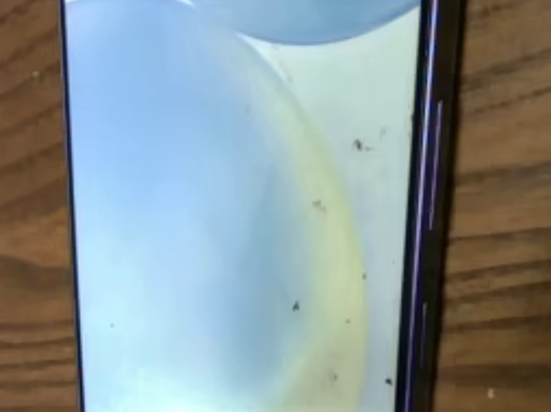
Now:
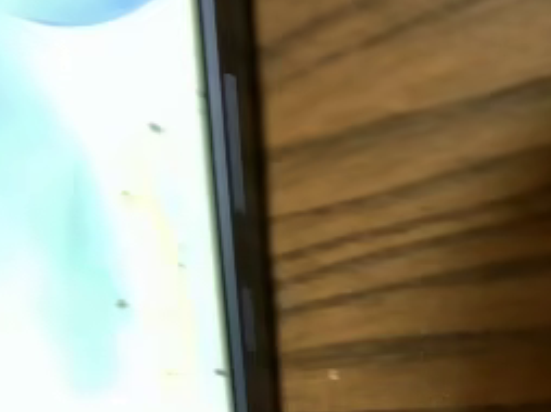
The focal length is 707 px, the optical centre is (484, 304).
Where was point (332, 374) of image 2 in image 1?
[490, 392]
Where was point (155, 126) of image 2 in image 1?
[359, 144]
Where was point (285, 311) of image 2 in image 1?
[450, 328]
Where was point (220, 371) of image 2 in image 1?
[388, 380]
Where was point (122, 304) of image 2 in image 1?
[297, 307]
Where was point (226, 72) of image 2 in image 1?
[437, 100]
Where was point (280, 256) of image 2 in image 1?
[455, 276]
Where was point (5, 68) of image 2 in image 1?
[216, 76]
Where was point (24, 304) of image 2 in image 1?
[195, 297]
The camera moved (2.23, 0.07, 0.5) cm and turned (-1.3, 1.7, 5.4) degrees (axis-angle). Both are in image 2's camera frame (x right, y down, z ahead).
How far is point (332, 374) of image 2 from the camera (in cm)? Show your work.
In image 1: (490, 392)
Lens distortion: small
With the camera's turn undone = (490, 392) rotated by (1.3, -1.7, -5.4) degrees = (477, 376)
Disparity in x = 477 - 332 = 145 px
Pixels from centre = 477 - 484 = -7 px
Depth = (focal length * move right - pixels from centre * move ahead) / disparity = (707 * 2.23 - (-7) * 0.5) / 145 = (1576.61 - (-3.5)) / 145 = 1580.11 / 145 = 10.9 cm
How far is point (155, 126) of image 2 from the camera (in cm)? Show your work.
In image 1: (359, 144)
Lens distortion: small
With the camera's turn undone = (359, 144) rotated by (1.3, -1.7, -5.4) degrees = (321, 140)
Disparity in x = 321 - 155 = 166 px
Pixels from centre = 321 - 484 = -163 px
Depth = (focal length * move right - pixels from centre * move ahead) / disparity = (707 * 2.23 - (-163) * 0.5) / 166 = (1576.61 - (-81.5)) / 166 = 1658.11 / 166 = 10.0 cm
